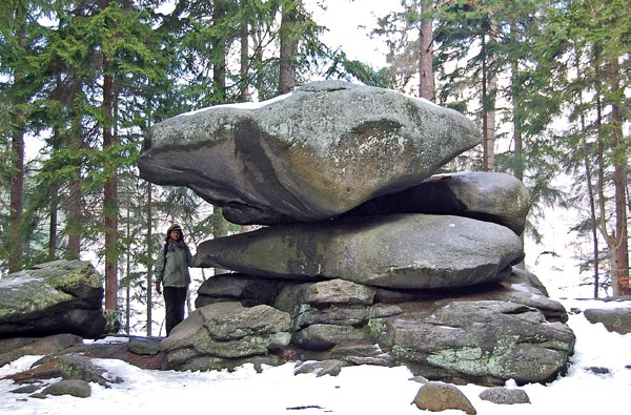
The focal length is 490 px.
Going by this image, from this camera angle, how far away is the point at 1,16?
675 centimetres

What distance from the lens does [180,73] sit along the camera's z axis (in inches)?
619

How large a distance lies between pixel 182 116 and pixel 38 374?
4756mm

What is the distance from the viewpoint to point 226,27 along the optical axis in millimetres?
13008

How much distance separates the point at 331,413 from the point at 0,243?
57.2 ft

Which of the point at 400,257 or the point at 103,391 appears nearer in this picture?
the point at 103,391

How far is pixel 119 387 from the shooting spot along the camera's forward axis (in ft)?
22.2

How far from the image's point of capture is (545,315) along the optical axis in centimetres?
796

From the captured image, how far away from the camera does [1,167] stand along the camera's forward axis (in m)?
12.1

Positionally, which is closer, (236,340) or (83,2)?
(236,340)

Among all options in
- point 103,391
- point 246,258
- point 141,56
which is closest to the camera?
point 103,391

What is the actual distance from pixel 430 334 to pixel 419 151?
293 centimetres

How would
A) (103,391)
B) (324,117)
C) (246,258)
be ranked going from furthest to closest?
(246,258)
(324,117)
(103,391)

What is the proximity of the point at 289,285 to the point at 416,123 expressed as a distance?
12.4 ft

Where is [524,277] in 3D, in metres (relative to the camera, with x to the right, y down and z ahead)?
(4.02, 1.36, 9.46)

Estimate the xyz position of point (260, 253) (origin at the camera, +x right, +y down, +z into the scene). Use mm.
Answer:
(-1053, 883, 9367)

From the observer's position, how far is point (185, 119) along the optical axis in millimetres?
8805

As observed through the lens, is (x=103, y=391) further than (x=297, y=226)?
No

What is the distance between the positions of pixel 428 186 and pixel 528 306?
9.61 feet

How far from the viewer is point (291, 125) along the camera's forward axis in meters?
7.74

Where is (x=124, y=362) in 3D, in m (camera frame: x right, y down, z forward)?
(-3.13, 2.55, 8.05)

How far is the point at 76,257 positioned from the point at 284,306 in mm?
6552

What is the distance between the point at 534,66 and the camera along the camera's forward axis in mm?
18531
